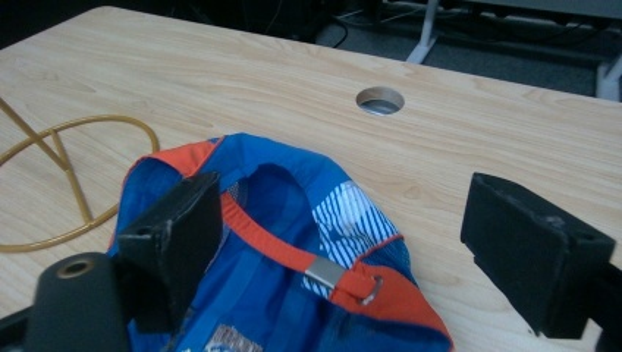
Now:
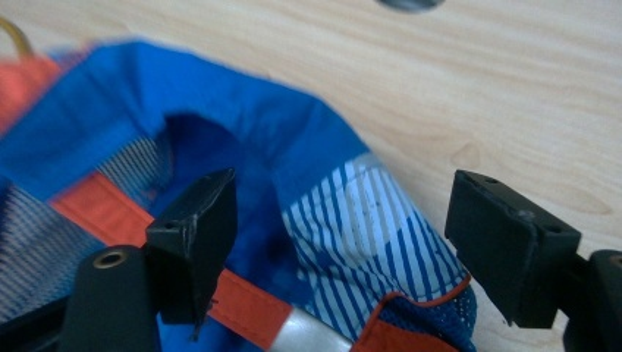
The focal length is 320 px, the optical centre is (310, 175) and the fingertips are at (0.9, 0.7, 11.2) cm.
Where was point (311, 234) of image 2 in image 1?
[326, 220]
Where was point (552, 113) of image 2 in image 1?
[462, 169]
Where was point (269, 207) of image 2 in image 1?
[306, 209]
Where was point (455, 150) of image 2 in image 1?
[406, 189]
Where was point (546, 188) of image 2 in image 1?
[457, 208]
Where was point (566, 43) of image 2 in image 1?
[472, 131]
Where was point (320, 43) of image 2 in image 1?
[328, 132]
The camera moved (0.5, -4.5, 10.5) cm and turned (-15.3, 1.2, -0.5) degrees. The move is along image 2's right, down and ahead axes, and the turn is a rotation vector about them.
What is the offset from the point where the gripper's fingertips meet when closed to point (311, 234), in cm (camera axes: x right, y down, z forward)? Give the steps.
Match in image 1: (326, 220)
Lens distortion: small
With the camera's turn undone = (326, 220) rotated by (15.3, -1.2, 0.5) degrees = (319, 134)
Parallax in y = 134 − 234 = -100 px
Pixels from centre = 134 − 175 = -41 px
Depth = (focal length × move down − pixels from centre × move ahead) / parallax = (320 × (-4.5) − (-41) × 10.5) / (-100) = (-1440 − (-430.5)) / (-100) = -1009.5 / (-100) = 10.1 cm
Right of the camera = (x − centre x) × depth / focal length = (311 − 310) × 10.1 / 320 = 0.0 cm
Down from the camera = (y − centre y) × depth / focal length = (234 − 175) × 10.1 / 320 = 1.9 cm
Offset = (right, down, depth) − fingertips = (0.0, 1.9, 10.1) − (0.9, 0.7, 11.2) = (-0.9, 1.2, -1.1) cm
Is that point where the fingertips would close? yes
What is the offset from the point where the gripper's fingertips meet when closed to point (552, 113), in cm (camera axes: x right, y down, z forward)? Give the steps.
Match in image 1: (462, 169)
Lens distortion: small
With the camera's turn undone = (462, 169) rotated by (15.3, -1.2, 0.5) degrees = (460, 83)
Parallax in x = 460 − 552 = -92 px
Pixels from centre = 460 − 310 = 150 px
Depth = (focal length × move right − pixels from centre × move ahead) / parallax = (320 × 0.5 − 150 × 10.5) / (-92) = (160 − 1575) / (-92) = -1415 / (-92) = 15.4 cm
Right of the camera ≈ 11.8 cm
Down from the camera ≈ -3.0 cm
Offset = (right, down, depth) − fingertips = (11.8, -3.0, 15.4) − (0.9, 0.7, 11.2) = (10.9, -3.7, 4.2) cm
Is that point where the fingertips would close? no
